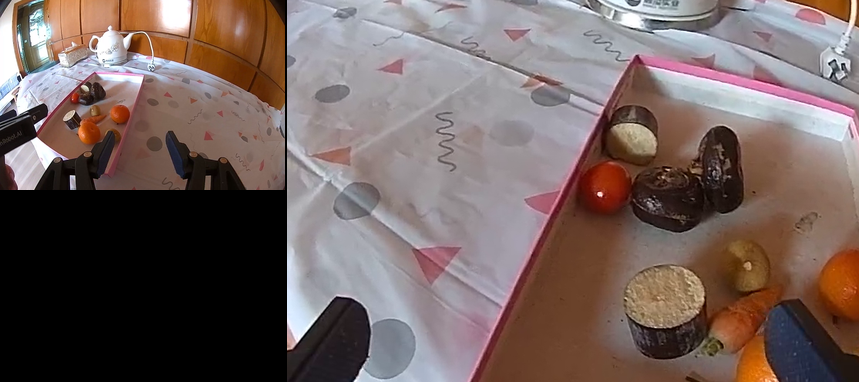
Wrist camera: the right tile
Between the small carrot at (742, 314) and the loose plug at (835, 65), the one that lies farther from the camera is the loose plug.
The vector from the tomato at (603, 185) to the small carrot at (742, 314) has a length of 10.1 cm.
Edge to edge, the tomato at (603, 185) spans 2.9 cm.
